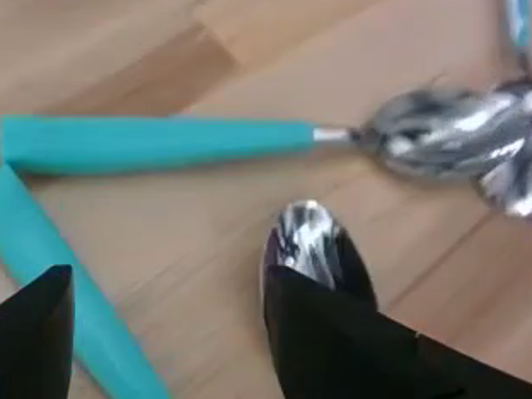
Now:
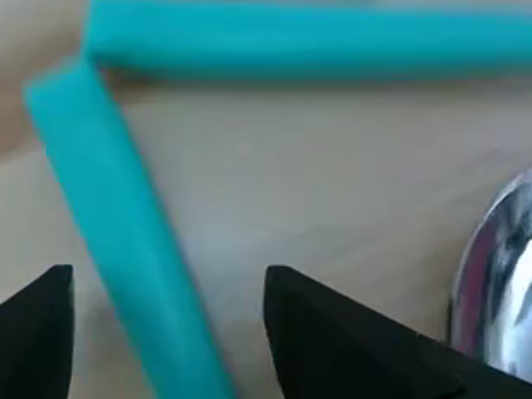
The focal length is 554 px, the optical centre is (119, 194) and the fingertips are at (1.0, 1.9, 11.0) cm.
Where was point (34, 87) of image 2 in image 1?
out of view
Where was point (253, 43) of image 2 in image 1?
[116, 149]
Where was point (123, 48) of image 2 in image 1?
[32, 157]
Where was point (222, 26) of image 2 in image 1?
[96, 138]
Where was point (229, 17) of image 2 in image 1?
[99, 132]
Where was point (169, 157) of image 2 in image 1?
[73, 231]
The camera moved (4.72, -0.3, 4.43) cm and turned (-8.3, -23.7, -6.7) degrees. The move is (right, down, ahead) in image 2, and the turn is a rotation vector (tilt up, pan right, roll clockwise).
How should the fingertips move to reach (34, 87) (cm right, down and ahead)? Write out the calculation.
In image 1: out of view, so can't triangulate
Estimated depth ≈ 13.3 cm
Right of the camera = (x - centre x) * depth / focal length = (34 - 119) * 13.3 / 554 = -2.0 cm
Down from the camera = (y - centre y) * depth / focal length = (87 - 194) * 13.3 / 554 = -2.6 cm
From the fingertips = (right, down, depth) - fingertips = (-2.0, -2.6, 13.3) - (1.0, 1.9, 11.0) = (-3.0, -4.5, 2.3) cm
Between the fingers? no
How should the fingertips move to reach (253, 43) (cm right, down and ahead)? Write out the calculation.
In image 1: (116, 149)
Lens distortion: small
Without the rotation = (116, 149) rotated by (8.3, 23.7, 6.7) degrees = (373, 72)
Disparity in x = 373 - 253 = 120 px
Pixels from centre = 373 - 119 = 254 px
Depth = (focal length * move right - pixels from centre * move ahead) / disparity = (554 * 4.72 - 254 * 4.43) / 120 = (2614.88 - 1125.22) / 120 = 1489.66 / 120 = 12.4 cm
Right of the camera = (x - centre x) * depth / focal length = (253 - 119) * 12.4 / 554 = 3.0 cm
Down from the camera = (y - centre y) * depth / focal length = (43 - 194) * 12.4 / 554 = -3.4 cm
From the fingertips = (right, down, depth) - fingertips = (3.0, -3.4, 12.4) - (1.0, 1.9, 11.0) = (2.0, -5.3, 1.4) cm
Between the fingers? no
